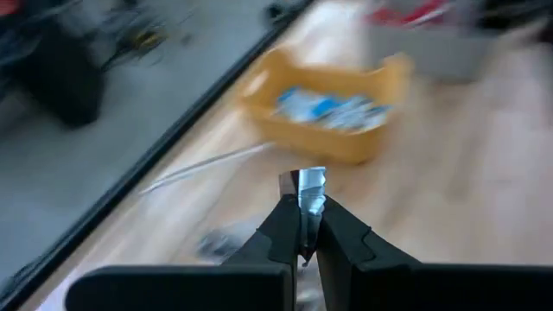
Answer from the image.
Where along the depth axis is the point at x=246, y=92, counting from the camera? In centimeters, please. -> I'd estimate 41.2 centimeters.
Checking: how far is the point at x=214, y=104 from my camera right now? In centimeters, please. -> Close to 51.0 centimeters.
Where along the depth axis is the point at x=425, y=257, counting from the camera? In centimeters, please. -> I'd estimate 28.1 centimeters.
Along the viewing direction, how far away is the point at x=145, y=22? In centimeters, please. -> It's about 291.4 centimeters away.
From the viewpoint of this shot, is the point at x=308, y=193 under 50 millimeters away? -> no
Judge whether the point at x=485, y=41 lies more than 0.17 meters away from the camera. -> yes
